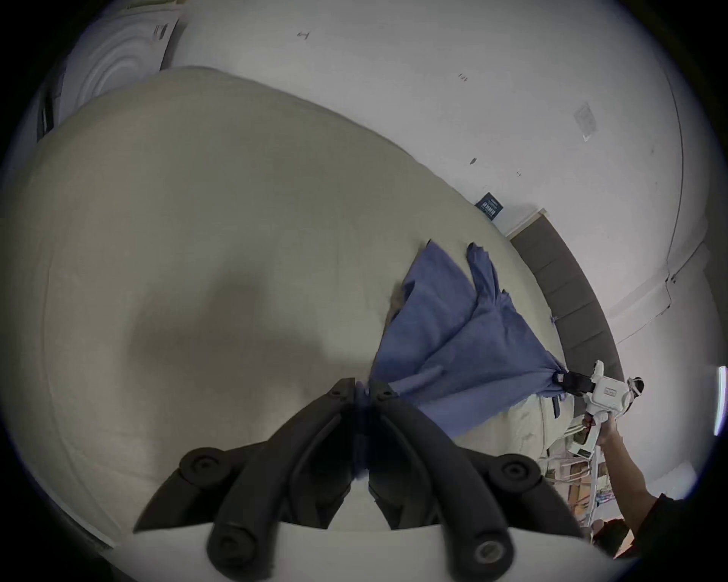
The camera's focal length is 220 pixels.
How far does the camera sit from the spot at pixel 424,301, in centimetres? Round it. Say it as you would aloud.
Twenty-eight centimetres.
Could you work out the distance between the spot at pixel 282,293 and the spot at pixel 223,406, in centimetres? Round it. Say it as you would aloud.
Eleven centimetres.
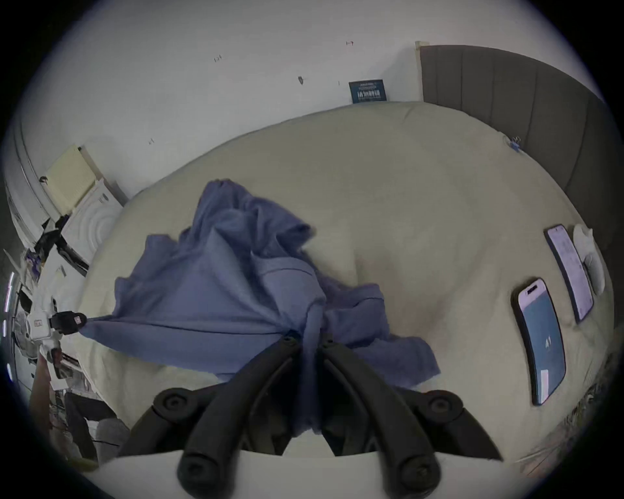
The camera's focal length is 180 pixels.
How far does the camera sit from the spot at pixel 353,217, in centimetres? Round it. Say it as you would aloud.
Twenty-three centimetres.
Could you work out the distance between the spot at pixel 233,238 and the spot at pixel 411,214, in centimetres? Round it. Say it as you would aloud.
Twenty-three centimetres.
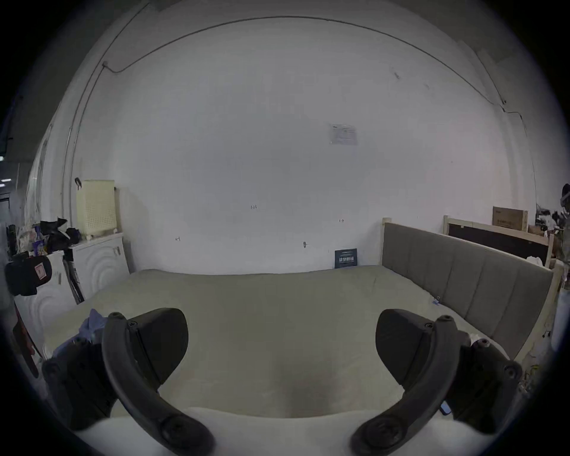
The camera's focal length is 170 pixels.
How far does the camera sit from the spot at pixel 325,136, in centimetres? Round it. Say it as you would aloud.
One hundred seven centimetres.
Could you work out the distance between the spot at pixel 355,189 and the spot at pixel 303,188, in centimetres? Round it. Say it as you would aloud.
Thirty-seven centimetres.
